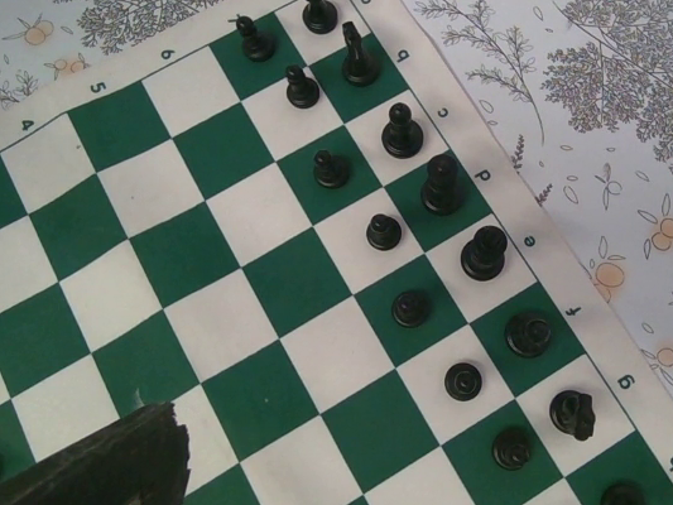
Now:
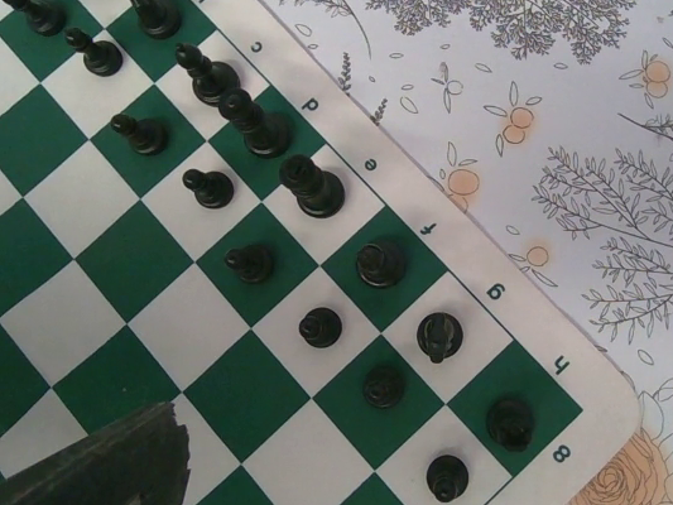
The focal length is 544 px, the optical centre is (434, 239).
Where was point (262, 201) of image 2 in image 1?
[424, 252]
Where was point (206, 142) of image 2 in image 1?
[382, 187]
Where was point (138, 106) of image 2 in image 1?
[325, 142]
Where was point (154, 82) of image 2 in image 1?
[344, 123]
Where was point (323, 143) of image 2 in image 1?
[489, 212]
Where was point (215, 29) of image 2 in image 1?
[407, 88]
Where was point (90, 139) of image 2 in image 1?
[276, 161]
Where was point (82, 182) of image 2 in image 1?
[262, 199]
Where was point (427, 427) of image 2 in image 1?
[544, 495]
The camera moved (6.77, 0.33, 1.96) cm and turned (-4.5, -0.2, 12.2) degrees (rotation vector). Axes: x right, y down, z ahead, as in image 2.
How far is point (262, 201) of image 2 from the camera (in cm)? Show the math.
Same point in image 1: (424, 252)
Lens distortion: small
With the camera's turn undone = (424, 252) rotated by (4.5, 0.2, -12.2) degrees = (424, 211)
Shift in x = 424 − 262 = 162 px
Pixels from centre = 424 − 434 = -10 px
Depth = (focal length × move right − pixels from centre × move ahead) ÷ shift = (544 × 6.77 − (-10) × 1.96) ÷ 162 = (3682.88 − (-19.6)) ÷ 162 = 3702.48 ÷ 162 = 22.9 cm
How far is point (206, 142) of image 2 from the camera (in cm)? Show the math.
Same point in image 1: (382, 187)
Lens distortion: small
With the camera's turn undone = (382, 187) rotated by (4.5, 0.2, -12.2) degrees = (369, 156)
Shift in x = 369 − 206 = 163 px
Pixels from centre = 369 − 434 = -65 px
Depth = (focal length × move right − pixels from centre × move ahead) ÷ shift = (544 × 6.77 − (-65) × 1.96) ÷ 163 = (3682.88 − (-127.4)) ÷ 163 = 3810.28 ÷ 163 = 23.4 cm
